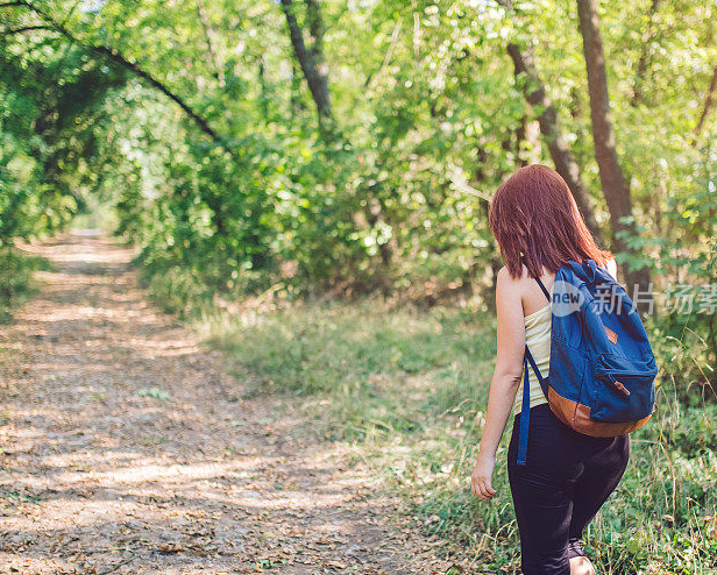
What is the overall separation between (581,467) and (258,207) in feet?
28.7

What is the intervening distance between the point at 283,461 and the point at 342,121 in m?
7.88

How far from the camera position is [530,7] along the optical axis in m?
6.79

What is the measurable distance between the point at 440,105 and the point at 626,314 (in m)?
7.14

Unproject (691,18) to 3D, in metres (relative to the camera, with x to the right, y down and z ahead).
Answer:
(4.85, -3.92, 9.47)

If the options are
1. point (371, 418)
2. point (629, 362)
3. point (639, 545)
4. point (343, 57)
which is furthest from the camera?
point (343, 57)

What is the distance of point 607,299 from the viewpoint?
226 centimetres

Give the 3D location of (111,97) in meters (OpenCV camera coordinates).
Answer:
(-4.86, -3.73, 12.45)

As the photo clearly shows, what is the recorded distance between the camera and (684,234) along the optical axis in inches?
270

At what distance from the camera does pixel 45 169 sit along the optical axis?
14.4 meters

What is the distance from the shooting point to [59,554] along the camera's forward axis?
12.4ft

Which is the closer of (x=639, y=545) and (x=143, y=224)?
(x=639, y=545)

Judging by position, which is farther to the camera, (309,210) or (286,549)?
(309,210)

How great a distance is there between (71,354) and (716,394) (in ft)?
24.2

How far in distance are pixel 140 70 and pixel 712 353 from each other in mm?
9098

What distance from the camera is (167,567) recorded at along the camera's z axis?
3.70 metres

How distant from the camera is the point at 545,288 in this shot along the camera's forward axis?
2341 millimetres

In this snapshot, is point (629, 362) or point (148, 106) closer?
point (629, 362)

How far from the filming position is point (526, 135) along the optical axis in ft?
29.6

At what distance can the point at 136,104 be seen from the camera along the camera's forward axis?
500 inches

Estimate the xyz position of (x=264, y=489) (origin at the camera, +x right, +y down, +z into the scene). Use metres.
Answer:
(-0.73, 1.57, 4.90)

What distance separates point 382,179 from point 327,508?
587 cm

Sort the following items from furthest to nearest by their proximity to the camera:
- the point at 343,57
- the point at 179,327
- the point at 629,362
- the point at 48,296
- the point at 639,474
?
1. the point at 343,57
2. the point at 48,296
3. the point at 179,327
4. the point at 639,474
5. the point at 629,362
